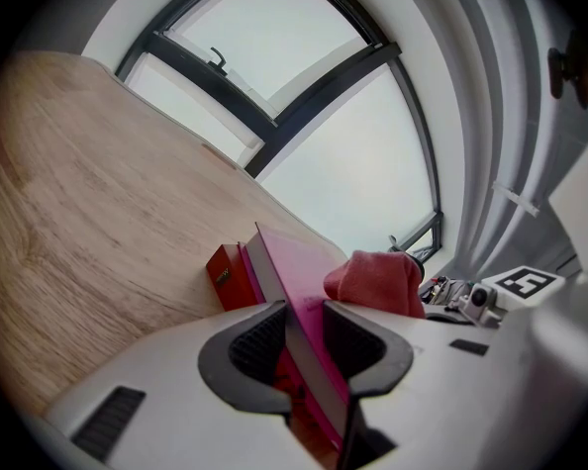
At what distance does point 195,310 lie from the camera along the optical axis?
0.10m

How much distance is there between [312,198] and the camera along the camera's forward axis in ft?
3.17

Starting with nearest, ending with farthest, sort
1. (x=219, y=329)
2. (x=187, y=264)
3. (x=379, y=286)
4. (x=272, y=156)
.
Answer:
(x=219, y=329) → (x=379, y=286) → (x=187, y=264) → (x=272, y=156)

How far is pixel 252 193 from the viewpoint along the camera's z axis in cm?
37.4

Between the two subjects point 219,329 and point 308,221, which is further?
point 308,221

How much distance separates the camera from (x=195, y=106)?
51.3 centimetres

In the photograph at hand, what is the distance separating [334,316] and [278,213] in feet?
1.17

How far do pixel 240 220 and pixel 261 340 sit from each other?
20.5 cm

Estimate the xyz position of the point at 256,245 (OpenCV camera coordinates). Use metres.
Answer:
(-0.034, 0.010, 0.134)

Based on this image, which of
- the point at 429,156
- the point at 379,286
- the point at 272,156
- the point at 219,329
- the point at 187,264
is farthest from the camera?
the point at 429,156

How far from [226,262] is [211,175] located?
233 mm

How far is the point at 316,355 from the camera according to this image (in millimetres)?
87

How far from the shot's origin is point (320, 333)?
0.308 ft

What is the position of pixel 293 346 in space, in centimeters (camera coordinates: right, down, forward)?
(-0.1, 7.9, 9.3)

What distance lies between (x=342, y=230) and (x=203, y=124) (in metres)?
1.17

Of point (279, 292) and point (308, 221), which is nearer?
point (279, 292)

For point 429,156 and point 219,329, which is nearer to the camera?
point 219,329

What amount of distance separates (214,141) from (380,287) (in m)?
0.89

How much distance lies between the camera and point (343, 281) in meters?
0.10

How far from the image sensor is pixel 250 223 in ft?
0.87

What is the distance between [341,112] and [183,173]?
86.9cm

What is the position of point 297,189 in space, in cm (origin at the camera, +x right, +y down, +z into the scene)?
(2.0, -28.7, 91.4)

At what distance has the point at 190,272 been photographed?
0.390 feet
